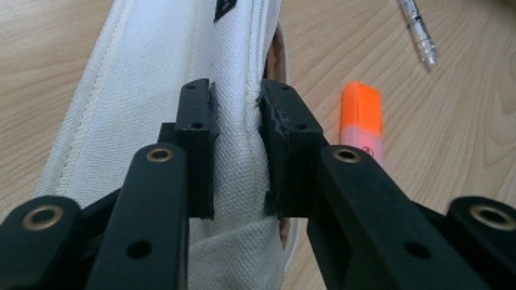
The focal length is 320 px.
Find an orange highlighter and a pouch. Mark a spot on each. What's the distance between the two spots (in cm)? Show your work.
Orange highlighter: pixel (362, 119), depth: about 19.9 cm
Pouch: pixel (183, 68), depth: about 19.8 cm
Gap in the image plane: about 11.5 cm
Depth gap = 19.9 - 19.8 = 0.1 cm
Straight-line distance = sqrt(gap in the image plane^2 + depth gap^2) = sqrt(11.5^2 + 0.1^2) = 11.5 cm
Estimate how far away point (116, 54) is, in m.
0.20
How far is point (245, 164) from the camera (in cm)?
9.4
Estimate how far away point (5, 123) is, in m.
0.16
